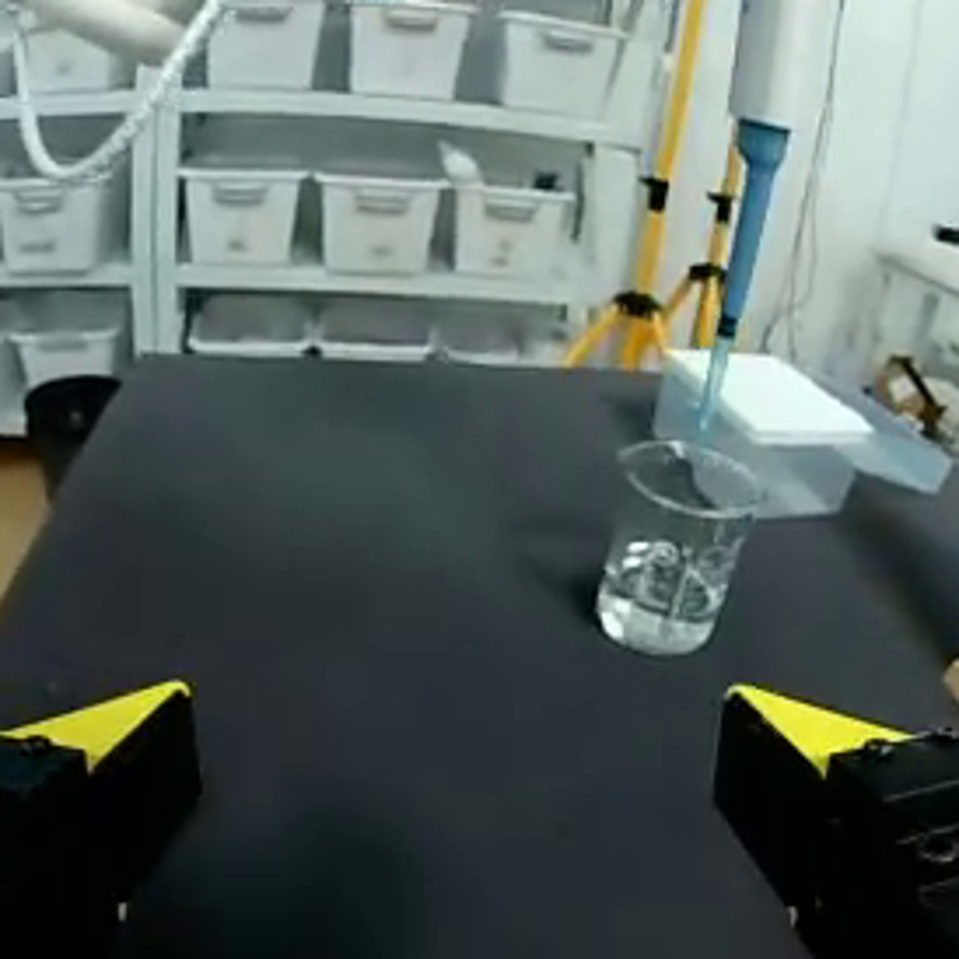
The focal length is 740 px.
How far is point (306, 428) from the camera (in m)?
0.491
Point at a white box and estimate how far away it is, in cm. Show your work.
Pixel: (372, 215)
Edges: (325, 222), (433, 227)
Apparent size = sqrt((433 - 325)^2 + (227 - 222)^2) = 108 px
True size ≈ 24.8 cm
Depth = focal length * true size / apparent size = 740 * 24.8 / 108 = 169.9 cm
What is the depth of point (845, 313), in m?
2.548
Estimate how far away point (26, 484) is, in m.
1.671
